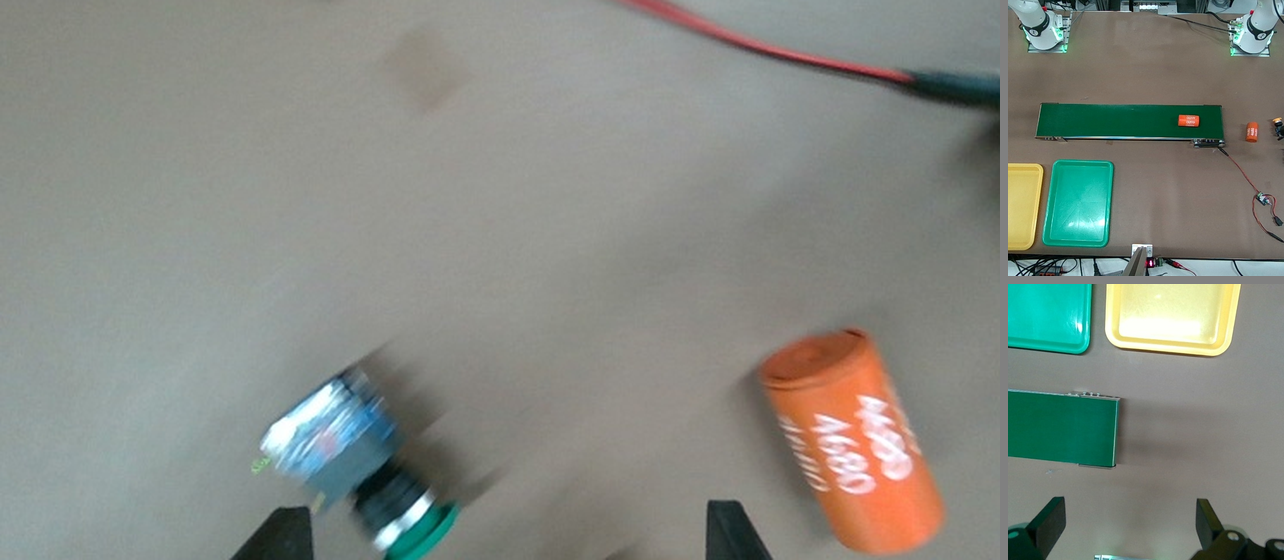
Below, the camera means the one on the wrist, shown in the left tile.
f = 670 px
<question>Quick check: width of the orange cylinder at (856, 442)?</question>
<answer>About 1.8 inches.</answer>
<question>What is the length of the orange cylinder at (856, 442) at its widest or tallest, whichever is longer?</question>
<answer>About 3.5 inches.</answer>
